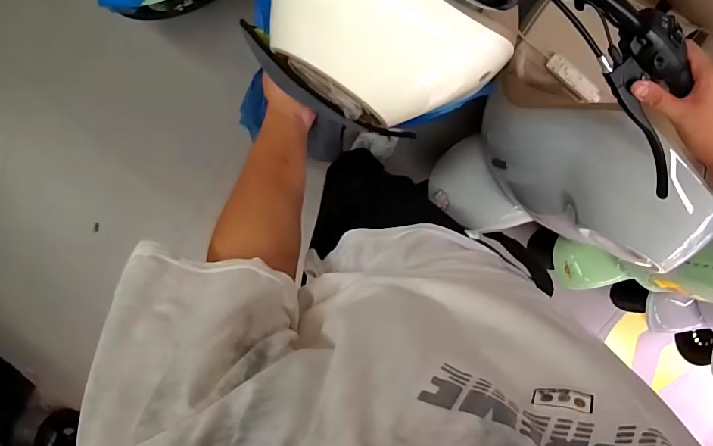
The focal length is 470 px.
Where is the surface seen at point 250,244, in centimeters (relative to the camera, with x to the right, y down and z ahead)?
(-9.8, 2.2, 42.4)

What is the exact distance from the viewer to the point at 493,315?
370mm

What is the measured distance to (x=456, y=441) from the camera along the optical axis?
0.736ft

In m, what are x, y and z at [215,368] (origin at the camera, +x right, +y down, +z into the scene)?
(-0.089, 0.091, 0.272)

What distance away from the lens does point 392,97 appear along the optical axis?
21.71 inches

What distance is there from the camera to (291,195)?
0.51m

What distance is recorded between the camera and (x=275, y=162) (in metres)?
0.52

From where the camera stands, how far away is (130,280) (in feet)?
1.07

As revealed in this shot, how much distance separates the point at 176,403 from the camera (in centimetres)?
23.5

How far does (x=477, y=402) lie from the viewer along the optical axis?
25.5 centimetres

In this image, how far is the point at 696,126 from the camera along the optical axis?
1.122 feet
